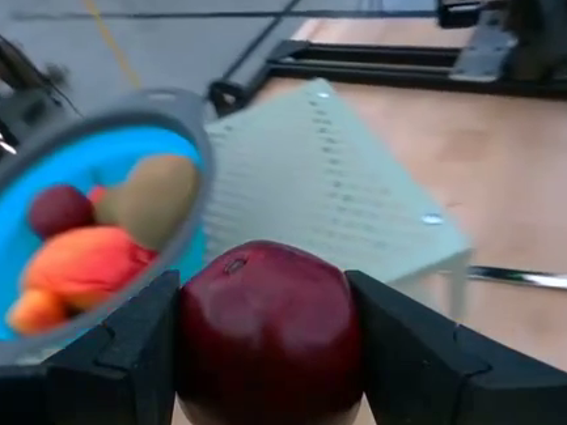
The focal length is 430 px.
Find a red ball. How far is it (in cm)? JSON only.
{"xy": [60, 212], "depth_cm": 30.1}
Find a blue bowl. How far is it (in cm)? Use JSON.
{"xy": [101, 156], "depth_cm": 34.3}
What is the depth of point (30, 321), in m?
0.25
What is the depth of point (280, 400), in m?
0.08
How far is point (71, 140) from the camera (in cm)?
34.0
